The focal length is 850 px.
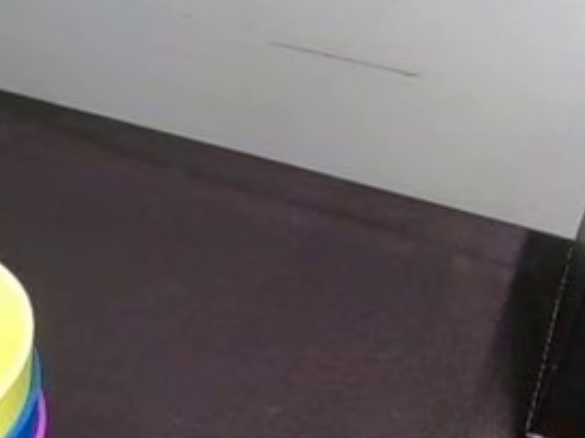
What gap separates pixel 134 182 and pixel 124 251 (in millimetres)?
55

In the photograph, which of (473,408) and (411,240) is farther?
(411,240)

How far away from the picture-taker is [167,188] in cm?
39.3

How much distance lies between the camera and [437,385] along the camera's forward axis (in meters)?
0.300

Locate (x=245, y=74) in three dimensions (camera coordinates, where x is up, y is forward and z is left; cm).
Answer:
(11.6, 70.8, 3.9)

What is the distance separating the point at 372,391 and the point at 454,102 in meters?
0.399

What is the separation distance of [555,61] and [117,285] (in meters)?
0.402

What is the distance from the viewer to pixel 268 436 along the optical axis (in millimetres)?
271

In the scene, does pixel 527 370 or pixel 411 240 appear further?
pixel 411 240

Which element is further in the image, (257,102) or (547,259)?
(257,102)

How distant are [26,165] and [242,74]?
0.333 m

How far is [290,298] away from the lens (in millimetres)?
333

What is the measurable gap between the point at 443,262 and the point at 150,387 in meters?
0.144

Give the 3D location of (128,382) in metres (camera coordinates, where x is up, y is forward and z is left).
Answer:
(-0.056, 0.286, 0.056)

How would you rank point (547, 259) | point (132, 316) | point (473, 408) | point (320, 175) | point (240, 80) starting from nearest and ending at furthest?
point (473, 408), point (132, 316), point (547, 259), point (320, 175), point (240, 80)

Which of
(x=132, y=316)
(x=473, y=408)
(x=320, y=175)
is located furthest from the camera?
(x=320, y=175)

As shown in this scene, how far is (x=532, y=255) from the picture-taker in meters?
0.377

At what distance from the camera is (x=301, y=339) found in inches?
12.34

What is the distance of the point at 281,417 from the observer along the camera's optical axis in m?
0.279

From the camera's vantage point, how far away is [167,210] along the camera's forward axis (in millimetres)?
377

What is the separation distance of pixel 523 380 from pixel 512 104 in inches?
14.51

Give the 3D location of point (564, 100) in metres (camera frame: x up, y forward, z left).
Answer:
(0.084, 0.622, -0.195)

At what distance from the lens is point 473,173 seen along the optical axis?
2.216ft
